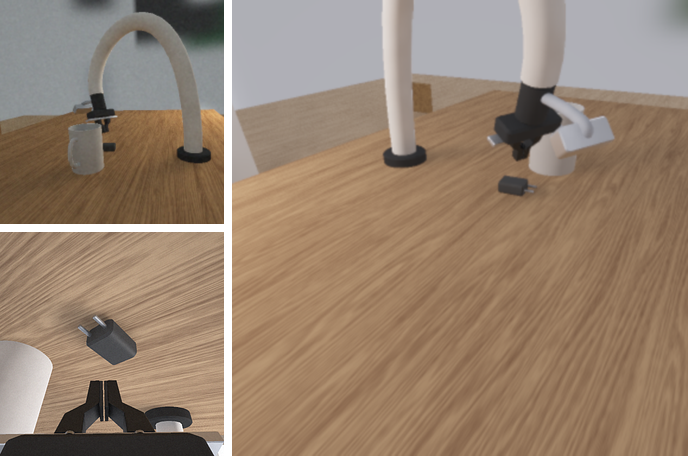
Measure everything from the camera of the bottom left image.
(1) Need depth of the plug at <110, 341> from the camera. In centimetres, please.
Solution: It's about 14.9 centimetres away.
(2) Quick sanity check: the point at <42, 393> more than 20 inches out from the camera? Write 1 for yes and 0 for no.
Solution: 0
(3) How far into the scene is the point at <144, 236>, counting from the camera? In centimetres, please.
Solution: That's 10.6 centimetres.
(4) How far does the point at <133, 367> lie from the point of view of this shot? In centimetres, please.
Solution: Estimated at 22.1 centimetres.
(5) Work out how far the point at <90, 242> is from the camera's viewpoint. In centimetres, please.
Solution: I'd estimate 10.8 centimetres.
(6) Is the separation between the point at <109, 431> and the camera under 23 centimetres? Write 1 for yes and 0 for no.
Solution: 0
